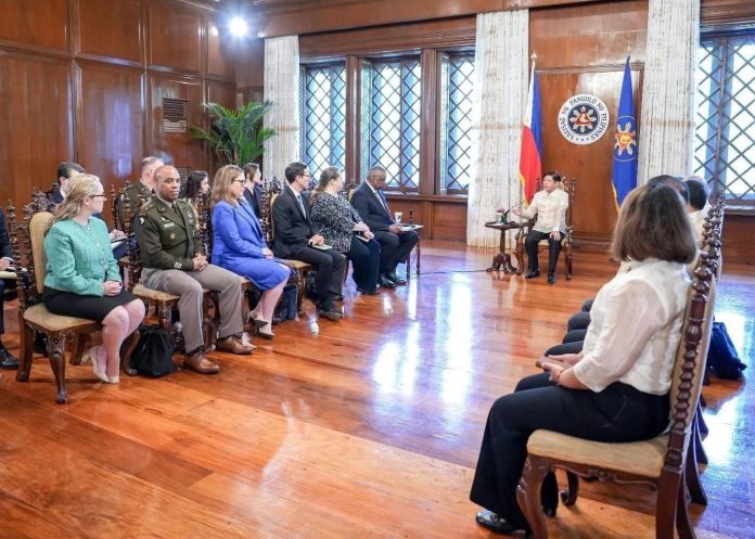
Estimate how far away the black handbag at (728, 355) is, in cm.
352.7
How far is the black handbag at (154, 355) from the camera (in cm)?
359.0
